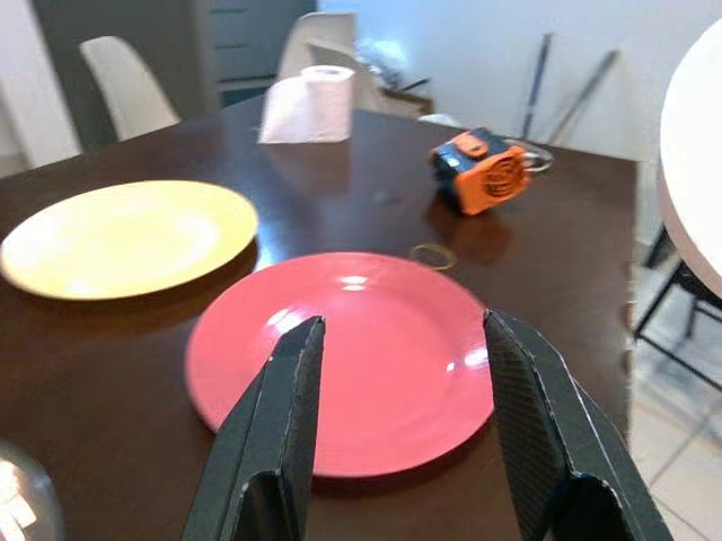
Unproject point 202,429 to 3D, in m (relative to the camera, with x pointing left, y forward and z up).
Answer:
(0.099, 0.278, -0.099)

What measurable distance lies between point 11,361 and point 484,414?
0.328 m

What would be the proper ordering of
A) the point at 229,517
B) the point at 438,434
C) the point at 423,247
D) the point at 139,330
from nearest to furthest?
the point at 229,517, the point at 438,434, the point at 139,330, the point at 423,247

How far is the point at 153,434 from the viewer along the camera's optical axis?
27.8 centimetres

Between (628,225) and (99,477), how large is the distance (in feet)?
1.824

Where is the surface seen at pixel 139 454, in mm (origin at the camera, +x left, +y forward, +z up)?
(133, 268, -110)

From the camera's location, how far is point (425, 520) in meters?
0.237

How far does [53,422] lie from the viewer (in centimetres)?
28.4

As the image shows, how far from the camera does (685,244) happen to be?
7.61 inches

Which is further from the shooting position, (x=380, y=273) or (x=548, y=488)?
(x=380, y=273)

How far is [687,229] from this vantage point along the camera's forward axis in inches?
7.49

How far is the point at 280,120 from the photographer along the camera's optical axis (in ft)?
2.372

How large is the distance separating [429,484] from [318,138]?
1.998ft

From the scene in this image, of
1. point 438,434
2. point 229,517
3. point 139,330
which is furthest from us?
point 139,330

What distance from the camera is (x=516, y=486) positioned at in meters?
0.083

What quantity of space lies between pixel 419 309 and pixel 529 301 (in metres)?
0.110

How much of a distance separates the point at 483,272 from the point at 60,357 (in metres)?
0.357

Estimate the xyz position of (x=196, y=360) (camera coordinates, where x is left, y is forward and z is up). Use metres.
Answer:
(0.113, 0.305, -0.061)

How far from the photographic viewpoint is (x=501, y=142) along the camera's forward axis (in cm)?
53.6

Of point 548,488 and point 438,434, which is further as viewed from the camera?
point 438,434

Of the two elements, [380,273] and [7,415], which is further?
[380,273]

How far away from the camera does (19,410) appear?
29.1 centimetres

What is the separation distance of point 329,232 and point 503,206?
214 mm
